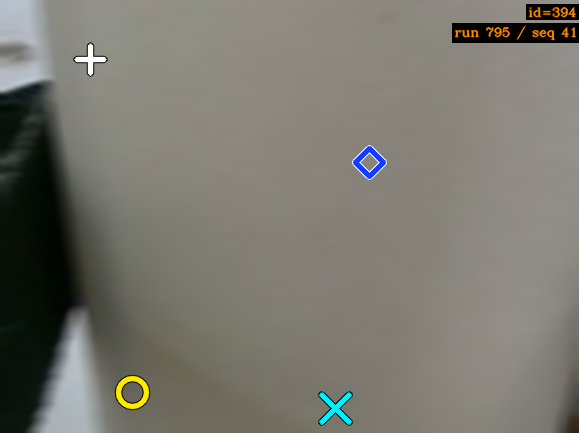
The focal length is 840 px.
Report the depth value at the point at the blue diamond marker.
0.065 m

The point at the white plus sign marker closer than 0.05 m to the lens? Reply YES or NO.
NO

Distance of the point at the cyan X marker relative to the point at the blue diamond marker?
0.025 m

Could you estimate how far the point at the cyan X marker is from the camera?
0.078 m

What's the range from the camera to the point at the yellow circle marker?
0.088 m

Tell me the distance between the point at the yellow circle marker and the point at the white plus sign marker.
0.037 m

